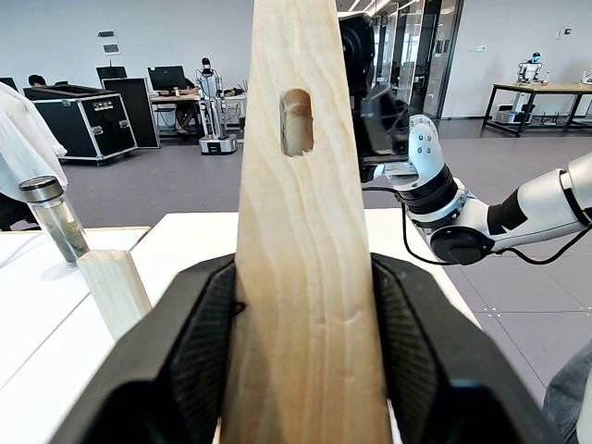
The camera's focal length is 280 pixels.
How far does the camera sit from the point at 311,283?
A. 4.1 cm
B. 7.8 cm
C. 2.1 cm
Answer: B.
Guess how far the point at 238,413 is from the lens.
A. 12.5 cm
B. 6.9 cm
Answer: B.
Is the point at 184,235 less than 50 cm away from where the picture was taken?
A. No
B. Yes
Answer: A.
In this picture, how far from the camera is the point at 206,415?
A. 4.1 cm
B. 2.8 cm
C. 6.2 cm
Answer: C.
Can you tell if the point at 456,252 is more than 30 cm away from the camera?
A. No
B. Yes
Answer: B.
